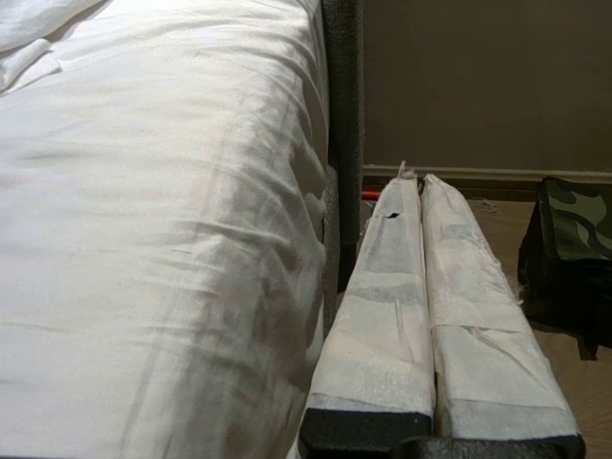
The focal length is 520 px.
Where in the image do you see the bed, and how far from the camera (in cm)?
(98, 204), 27.2 cm

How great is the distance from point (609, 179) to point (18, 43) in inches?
40.36

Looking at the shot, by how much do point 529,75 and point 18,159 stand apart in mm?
822

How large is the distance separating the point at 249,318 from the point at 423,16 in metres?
0.706

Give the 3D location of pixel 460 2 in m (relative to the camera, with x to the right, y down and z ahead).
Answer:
(0.249, -0.366, 0.790)

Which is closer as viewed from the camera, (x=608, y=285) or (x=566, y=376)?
(x=608, y=285)

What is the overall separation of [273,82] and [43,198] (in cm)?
18.1

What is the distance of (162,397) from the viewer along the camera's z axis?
21.1 cm

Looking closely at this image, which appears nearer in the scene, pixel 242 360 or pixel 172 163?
pixel 242 360

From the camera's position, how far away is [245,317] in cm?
27.3

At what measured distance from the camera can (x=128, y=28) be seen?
1.334ft

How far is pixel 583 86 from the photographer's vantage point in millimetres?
859

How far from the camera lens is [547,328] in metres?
0.834

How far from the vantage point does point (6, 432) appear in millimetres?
196

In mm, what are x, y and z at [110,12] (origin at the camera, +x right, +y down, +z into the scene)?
(-154, -174, 426)

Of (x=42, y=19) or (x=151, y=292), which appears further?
(x=42, y=19)

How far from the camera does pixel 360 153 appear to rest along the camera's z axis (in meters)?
0.734

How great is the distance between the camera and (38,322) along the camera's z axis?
0.742ft
